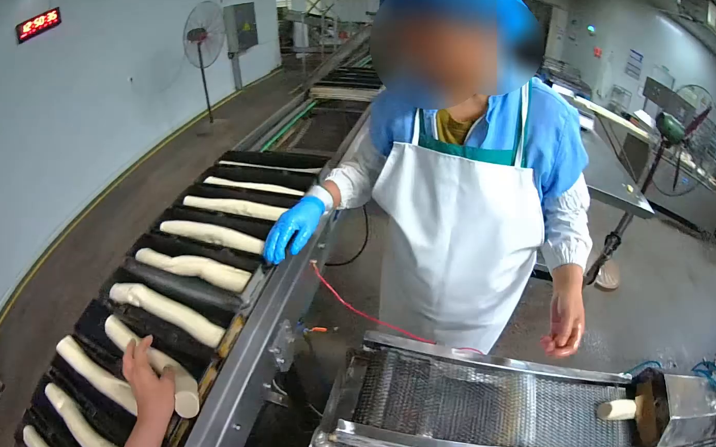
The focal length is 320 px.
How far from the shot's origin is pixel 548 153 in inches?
18.53

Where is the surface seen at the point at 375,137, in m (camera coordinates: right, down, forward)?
(0.038, -0.186, 0.674)

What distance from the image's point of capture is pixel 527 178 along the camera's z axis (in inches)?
19.23

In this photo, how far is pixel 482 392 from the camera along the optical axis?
0.531 m

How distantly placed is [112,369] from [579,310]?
2.699ft

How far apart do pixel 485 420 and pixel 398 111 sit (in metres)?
0.617

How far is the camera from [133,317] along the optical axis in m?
0.518

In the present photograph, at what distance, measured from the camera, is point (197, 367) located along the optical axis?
1.476 feet

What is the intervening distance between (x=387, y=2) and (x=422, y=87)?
0.558ft

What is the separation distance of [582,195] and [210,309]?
2.554ft

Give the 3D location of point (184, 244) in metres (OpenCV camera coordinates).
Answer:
(-0.403, 0.040, 0.664)

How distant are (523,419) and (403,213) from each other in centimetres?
48.4

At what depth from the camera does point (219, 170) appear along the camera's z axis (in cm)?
92.1

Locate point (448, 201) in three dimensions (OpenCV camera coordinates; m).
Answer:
(0.158, -0.041, 0.541)

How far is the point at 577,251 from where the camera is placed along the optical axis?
51.1 centimetres

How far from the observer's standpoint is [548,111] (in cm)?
45.9

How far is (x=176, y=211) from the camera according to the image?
77.9cm

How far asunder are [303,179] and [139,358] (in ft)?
2.133
